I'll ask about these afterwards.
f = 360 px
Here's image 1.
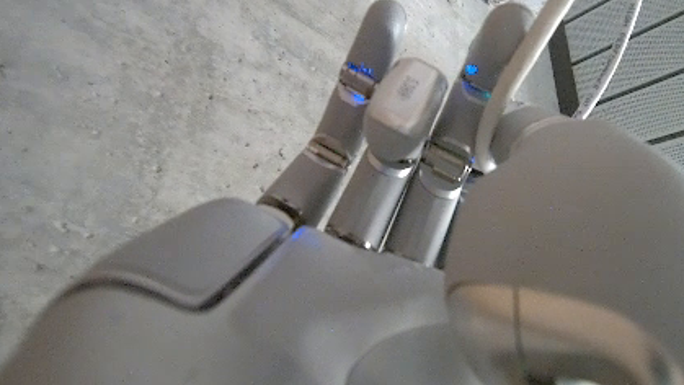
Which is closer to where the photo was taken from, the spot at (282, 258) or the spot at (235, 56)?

spot at (282, 258)

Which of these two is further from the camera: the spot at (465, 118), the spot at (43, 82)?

spot at (43, 82)

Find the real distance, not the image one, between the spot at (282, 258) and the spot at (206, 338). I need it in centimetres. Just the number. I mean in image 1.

1.9

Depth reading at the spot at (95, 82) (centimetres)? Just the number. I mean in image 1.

44.7

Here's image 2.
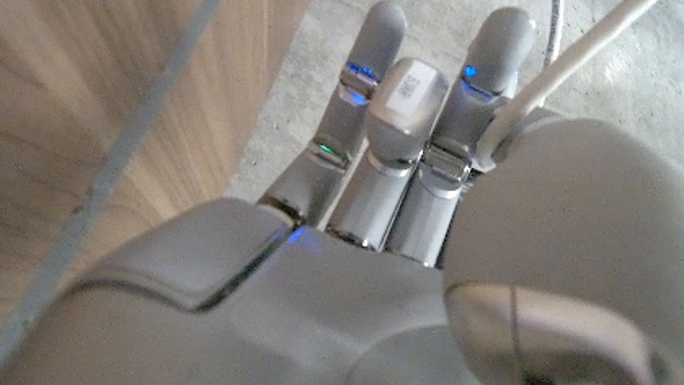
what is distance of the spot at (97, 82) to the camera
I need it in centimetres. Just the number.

16.2

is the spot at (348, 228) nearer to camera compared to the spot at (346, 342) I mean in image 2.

no

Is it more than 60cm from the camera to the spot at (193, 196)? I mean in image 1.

no

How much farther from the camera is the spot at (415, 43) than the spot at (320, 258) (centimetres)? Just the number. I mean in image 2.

46.1

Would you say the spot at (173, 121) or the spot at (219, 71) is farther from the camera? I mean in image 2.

spot at (219, 71)

